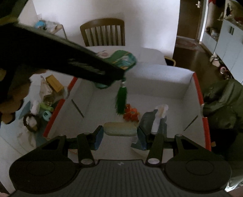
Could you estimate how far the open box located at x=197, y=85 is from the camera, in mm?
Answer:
Approximately 195 mm.
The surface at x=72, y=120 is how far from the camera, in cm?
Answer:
24.0 cm, roughly.
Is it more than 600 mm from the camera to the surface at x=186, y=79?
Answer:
no
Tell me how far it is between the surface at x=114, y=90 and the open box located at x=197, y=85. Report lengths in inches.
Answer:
Roughly 8.7 in.
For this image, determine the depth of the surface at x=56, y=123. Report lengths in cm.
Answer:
It's roughly 18.4 cm from the lens.
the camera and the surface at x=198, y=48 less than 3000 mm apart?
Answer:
yes
